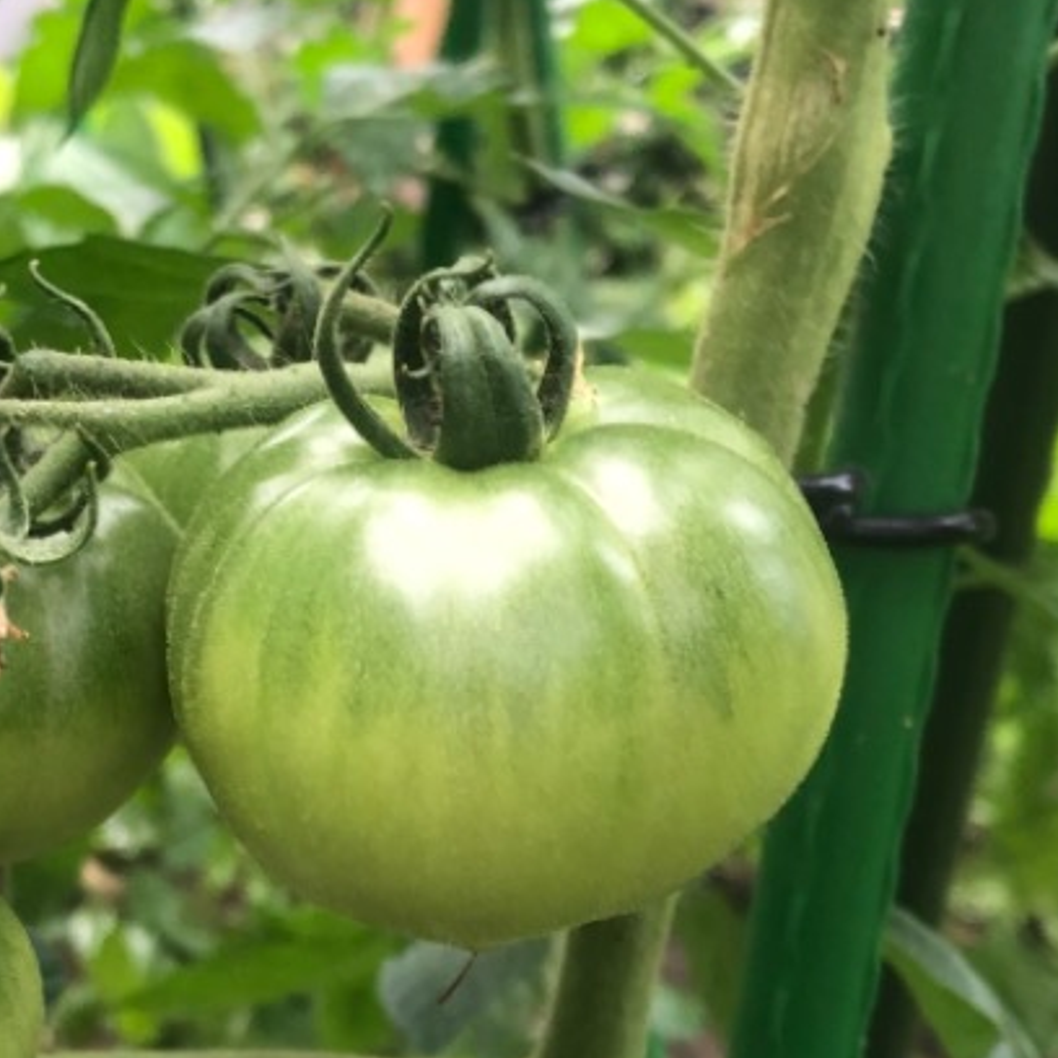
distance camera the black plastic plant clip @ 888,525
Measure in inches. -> About 14.0 inches
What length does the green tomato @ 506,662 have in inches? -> About 2.6 inches
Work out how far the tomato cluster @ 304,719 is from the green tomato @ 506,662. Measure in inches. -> About 0.8 inches
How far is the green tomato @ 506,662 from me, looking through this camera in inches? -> About 10.4 inches
